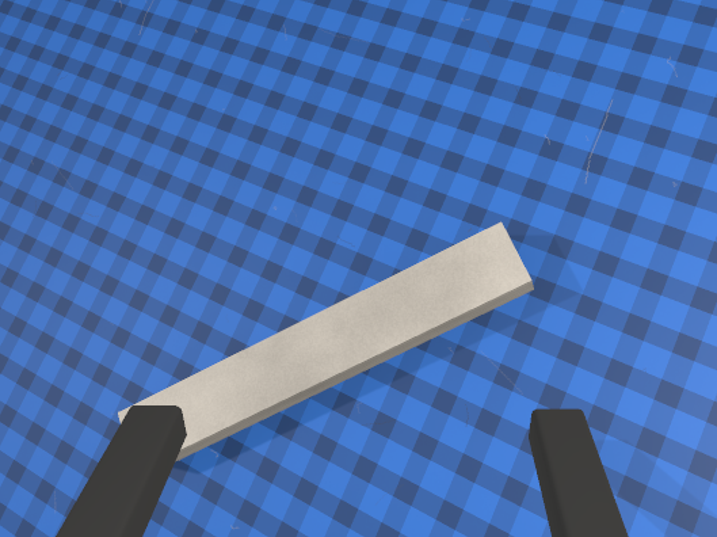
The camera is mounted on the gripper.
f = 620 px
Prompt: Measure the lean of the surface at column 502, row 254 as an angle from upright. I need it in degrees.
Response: 90

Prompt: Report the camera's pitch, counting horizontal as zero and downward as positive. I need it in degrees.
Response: 69

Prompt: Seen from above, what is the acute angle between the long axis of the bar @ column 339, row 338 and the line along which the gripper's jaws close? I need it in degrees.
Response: 24

